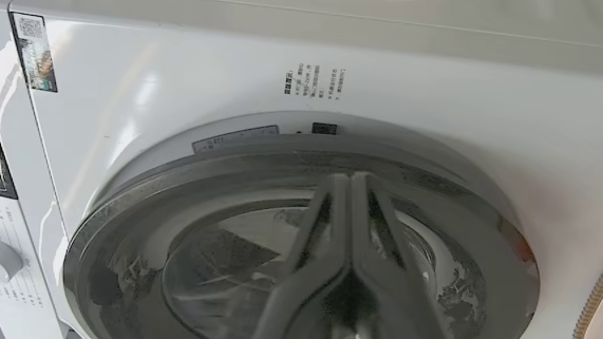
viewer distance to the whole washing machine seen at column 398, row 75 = 40cm
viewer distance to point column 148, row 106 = 43cm
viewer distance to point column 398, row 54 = 39cm
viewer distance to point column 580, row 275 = 54cm
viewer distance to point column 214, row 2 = 42cm
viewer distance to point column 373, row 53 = 39cm
